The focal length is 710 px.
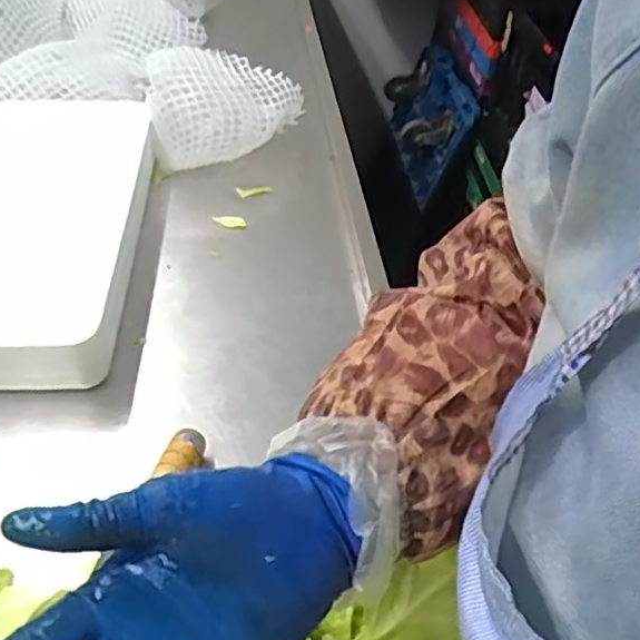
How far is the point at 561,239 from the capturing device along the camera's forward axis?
280 millimetres

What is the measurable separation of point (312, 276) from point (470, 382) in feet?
1.131

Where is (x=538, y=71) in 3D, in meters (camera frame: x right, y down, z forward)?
(0.390, -0.444, 1.267)

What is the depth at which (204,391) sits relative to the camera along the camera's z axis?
0.560 m

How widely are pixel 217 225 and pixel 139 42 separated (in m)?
0.329

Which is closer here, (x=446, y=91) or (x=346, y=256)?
(x=346, y=256)

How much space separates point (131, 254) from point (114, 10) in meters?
0.444

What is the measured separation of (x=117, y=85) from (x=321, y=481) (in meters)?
0.650

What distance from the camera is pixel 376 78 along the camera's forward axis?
167.5cm

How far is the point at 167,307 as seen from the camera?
620mm

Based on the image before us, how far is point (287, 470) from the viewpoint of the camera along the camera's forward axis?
0.290 meters

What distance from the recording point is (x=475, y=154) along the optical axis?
4.757 feet

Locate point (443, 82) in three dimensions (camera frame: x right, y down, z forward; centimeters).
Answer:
(27.9, -53.6, 159.8)

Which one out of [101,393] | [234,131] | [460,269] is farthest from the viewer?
[234,131]

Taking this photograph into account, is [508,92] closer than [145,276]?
No

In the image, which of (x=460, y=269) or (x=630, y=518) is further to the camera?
(x=460, y=269)

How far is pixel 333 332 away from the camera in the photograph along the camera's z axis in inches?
24.30

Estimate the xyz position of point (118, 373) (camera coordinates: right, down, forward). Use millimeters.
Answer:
(-161, 43, 563)

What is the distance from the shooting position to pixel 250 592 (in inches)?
10.24

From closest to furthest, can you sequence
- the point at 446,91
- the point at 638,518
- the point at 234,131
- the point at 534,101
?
the point at 638,518
the point at 234,131
the point at 534,101
the point at 446,91

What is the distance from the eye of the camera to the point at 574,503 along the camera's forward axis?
0.242 metres

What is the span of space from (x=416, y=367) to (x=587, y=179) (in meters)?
0.110

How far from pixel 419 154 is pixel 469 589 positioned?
4.630 ft
